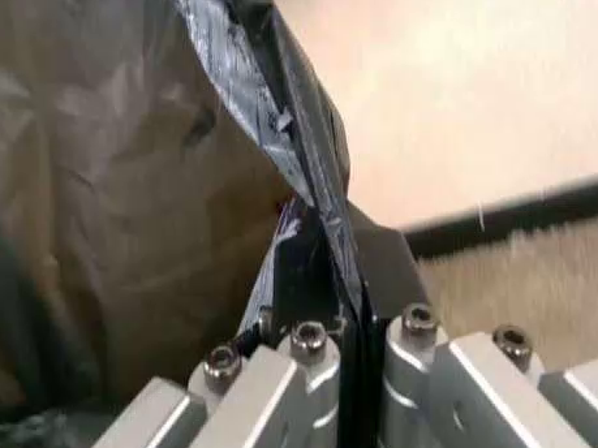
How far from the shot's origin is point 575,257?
53.7 centimetres

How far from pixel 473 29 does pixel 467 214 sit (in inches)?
7.87

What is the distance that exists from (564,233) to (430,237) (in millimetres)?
167

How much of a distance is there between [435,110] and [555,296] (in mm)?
230

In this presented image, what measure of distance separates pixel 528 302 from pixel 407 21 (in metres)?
0.303

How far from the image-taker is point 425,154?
51.6 centimetres

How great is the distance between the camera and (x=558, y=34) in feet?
1.404

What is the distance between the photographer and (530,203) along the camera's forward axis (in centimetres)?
55.1

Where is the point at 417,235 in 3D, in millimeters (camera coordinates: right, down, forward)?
(163, 11, 588)

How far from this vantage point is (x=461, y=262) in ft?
1.930

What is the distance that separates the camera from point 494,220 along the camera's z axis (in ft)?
1.858

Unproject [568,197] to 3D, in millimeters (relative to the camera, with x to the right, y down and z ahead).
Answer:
(341, -26, 543)

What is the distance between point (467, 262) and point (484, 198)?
7.3 cm

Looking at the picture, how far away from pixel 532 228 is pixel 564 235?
0.125 ft

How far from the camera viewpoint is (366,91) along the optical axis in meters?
0.472

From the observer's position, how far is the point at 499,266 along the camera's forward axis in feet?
1.856

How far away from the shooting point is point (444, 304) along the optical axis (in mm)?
573

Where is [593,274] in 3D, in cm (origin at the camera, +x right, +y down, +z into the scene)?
(35.6, 4.5, 52.0)
